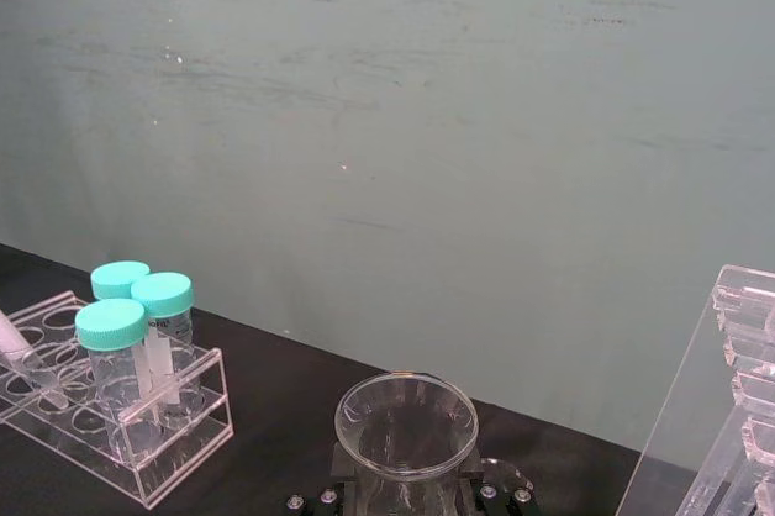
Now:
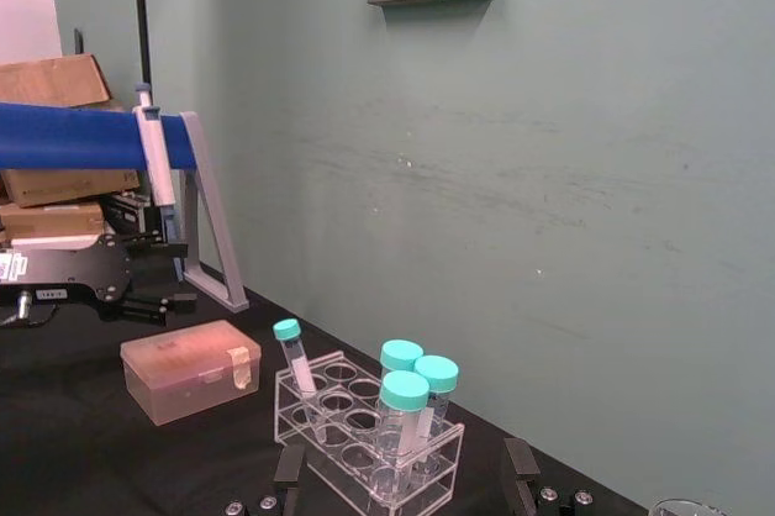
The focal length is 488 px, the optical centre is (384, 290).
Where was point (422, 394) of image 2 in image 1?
[132, 323]
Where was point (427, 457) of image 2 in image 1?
[180, 395]
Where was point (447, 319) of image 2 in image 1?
[262, 235]
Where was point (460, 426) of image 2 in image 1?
[216, 350]
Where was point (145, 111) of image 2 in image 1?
out of view
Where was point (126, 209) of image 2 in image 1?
out of view
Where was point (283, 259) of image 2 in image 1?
[63, 199]
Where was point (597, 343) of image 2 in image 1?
[412, 233]
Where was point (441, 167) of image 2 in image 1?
[216, 59]
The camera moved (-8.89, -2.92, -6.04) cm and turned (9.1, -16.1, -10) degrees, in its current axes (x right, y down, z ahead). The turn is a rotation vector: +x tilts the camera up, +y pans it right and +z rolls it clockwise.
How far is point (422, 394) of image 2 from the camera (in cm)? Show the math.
In image 1: (132, 323)
Lens distortion: small
Without the rotation = (132, 323) rotated by (-9.1, 16.1, 10) degrees = (276, 366)
Shift in x = 276 − 422 = -146 px
Pixels from centre = 276 − 384 = -108 px
Depth = (focal length × move right − pixels from centre × move ahead) / shift = (488 × (-8.89) − (-108) × (-6.04)) / (-146) = (-4338.32 − 652.32) / (-146) = -4990.64 / (-146) = 34.2 cm
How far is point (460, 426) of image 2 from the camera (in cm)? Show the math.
In image 1: (216, 350)
Lens distortion: small
Without the rotation = (216, 350) rotated by (-9.1, 16.1, 10) degrees = (342, 407)
Shift in x = 342 − 460 = -118 px
Pixels from centre = 342 − 384 = -42 px
Depth = (focal length × move right − pixels from centre × move ahead) / shift = (488 × (-8.89) − (-42) × (-6.04)) / (-118) = (-4338.32 − 253.68) / (-118) = -4592 / (-118) = 38.9 cm
